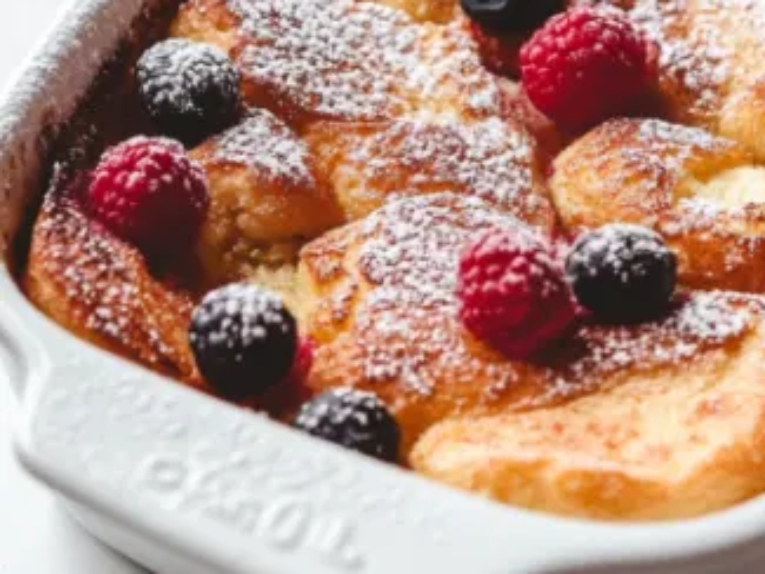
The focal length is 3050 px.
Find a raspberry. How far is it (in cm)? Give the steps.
Location: (587, 67)
Edge pixels: (523, 81), (650, 52)
Size in the image = √((650 − 523)² + (81 − 52)²) = 130 px
Real size ≈ 2.1 cm
Depth = focal length × real size / size in the image = 3050 × 2.1 / 130 = 49.3 cm
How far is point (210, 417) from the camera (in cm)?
42.3
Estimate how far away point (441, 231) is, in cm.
46.9
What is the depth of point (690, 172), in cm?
48.4
